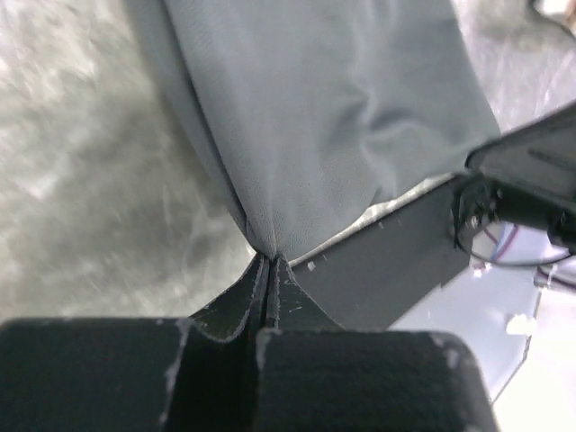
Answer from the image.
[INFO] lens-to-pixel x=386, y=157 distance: 214 millimetres
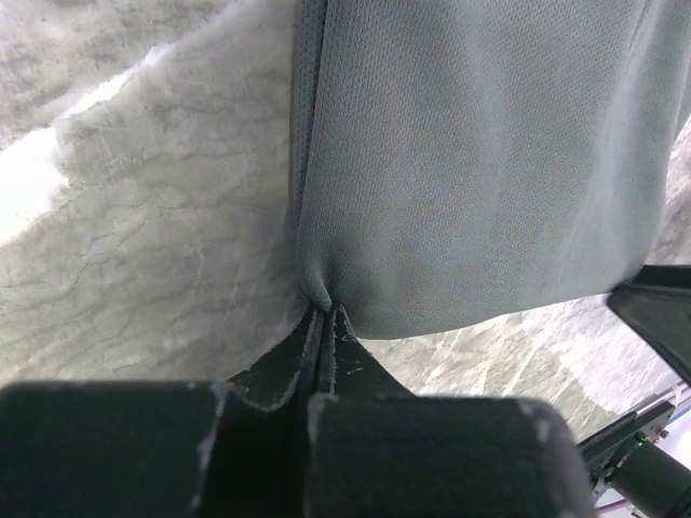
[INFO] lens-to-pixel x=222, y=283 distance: 129 millimetres
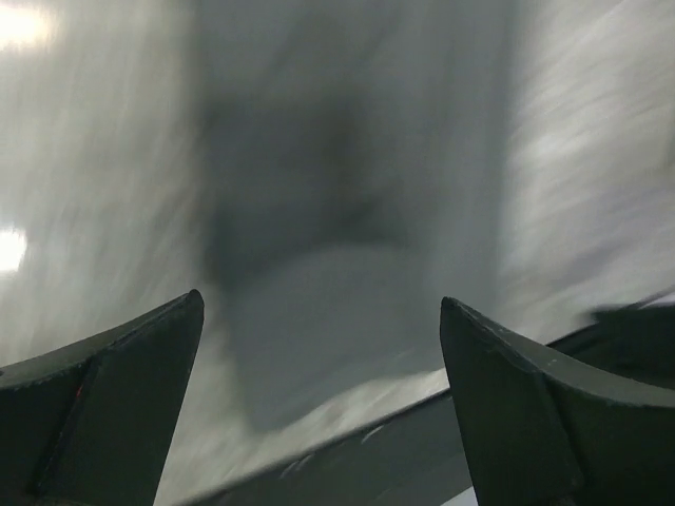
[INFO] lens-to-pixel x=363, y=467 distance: 293 millimetres
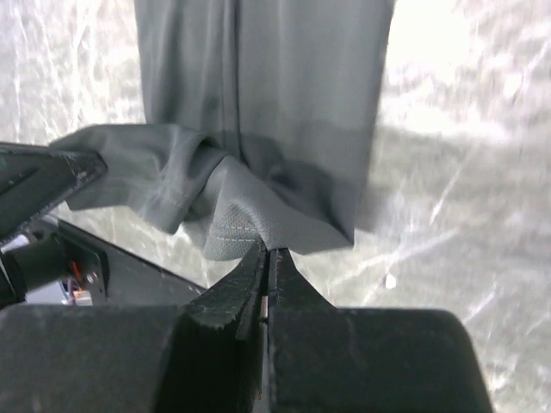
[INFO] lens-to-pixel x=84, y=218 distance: 427 millimetres
